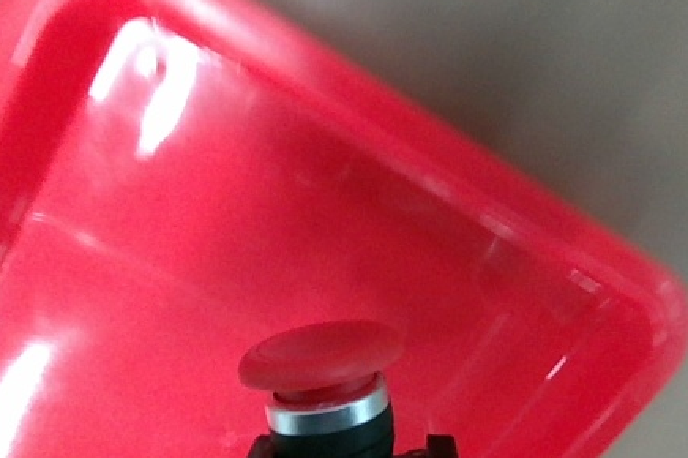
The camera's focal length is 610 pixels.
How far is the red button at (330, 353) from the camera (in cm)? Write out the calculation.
True span ≈ 4.5 cm
Edge pixels: (239, 374), (402, 338)
Apparent span = √((402 − 239)² + (374 − 338)²) = 167 px
Distance from the camera = focal length × true span / apparent span = 610 × 4.5 / 167 = 16.4 cm
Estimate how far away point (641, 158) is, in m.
0.236
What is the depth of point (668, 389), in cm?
28.2
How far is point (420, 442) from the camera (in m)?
0.277
